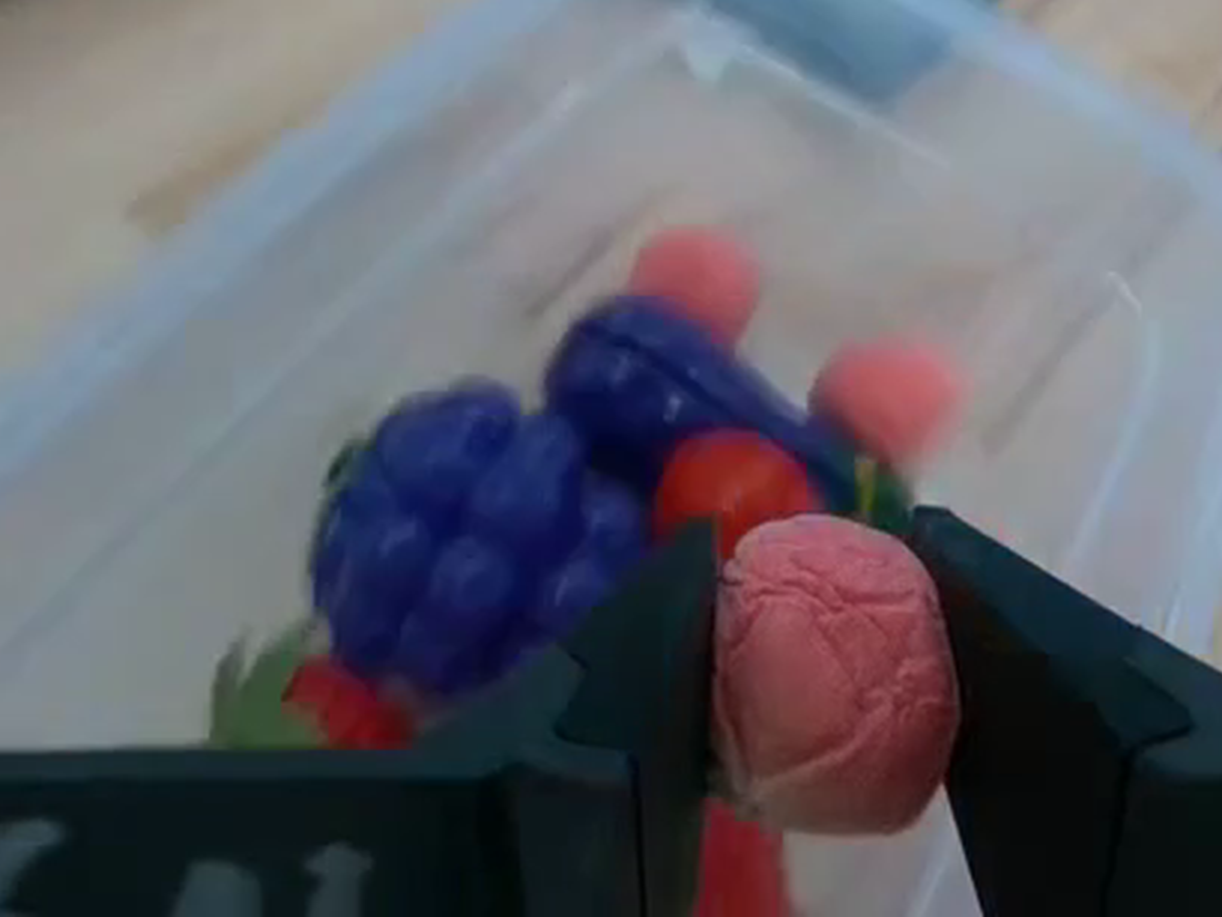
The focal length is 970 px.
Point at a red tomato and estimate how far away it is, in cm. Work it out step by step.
Pixel: (733, 482)
Opposite edges: (654, 523), (791, 456)
Apparent size = √((791 - 654)² + (523 - 456)²) = 153 px
Physical size ≈ 2.5 cm
Depth = focal length × physical size / apparent size = 970 × 2.5 / 153 = 15.8 cm
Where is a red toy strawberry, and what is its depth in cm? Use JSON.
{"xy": [297, 703], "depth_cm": 13.7}
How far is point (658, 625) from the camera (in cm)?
7.7
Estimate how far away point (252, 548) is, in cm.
17.7
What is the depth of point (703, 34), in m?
0.257
